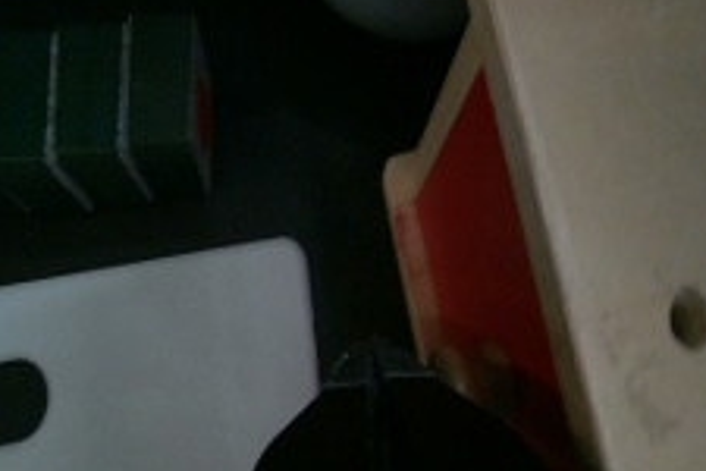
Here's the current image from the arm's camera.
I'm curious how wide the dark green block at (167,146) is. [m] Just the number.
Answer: 0.022
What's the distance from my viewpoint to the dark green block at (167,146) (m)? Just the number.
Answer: 0.164
